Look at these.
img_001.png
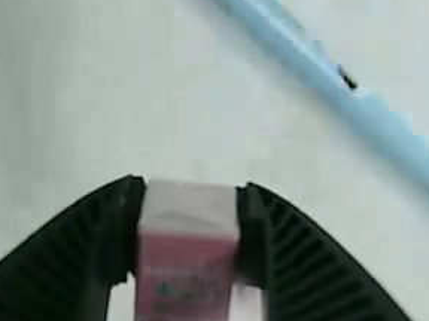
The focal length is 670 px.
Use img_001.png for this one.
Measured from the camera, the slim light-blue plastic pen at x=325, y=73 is 0.223 m away.
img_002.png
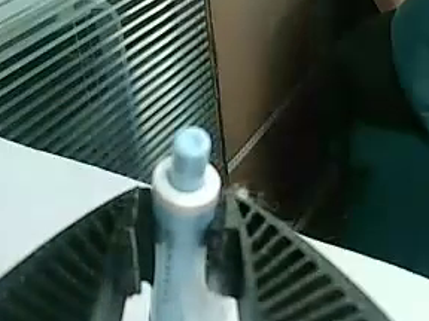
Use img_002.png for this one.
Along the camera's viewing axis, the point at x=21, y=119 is 0.933 m out.
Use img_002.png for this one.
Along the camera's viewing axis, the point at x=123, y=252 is 0.117 m out.
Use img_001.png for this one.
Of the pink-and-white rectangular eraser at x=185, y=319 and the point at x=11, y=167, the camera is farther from the point at x=11, y=167.
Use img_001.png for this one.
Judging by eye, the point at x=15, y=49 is 0.204 m from the camera.
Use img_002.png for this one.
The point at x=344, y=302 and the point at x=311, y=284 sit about 0.007 m from each other.
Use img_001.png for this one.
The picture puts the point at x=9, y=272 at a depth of 0.104 m.
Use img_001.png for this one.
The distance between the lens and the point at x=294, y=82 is 0.221 m.
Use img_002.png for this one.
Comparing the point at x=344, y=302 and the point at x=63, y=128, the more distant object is the point at x=63, y=128.
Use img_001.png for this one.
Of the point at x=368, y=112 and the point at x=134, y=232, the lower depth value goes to the point at x=134, y=232.
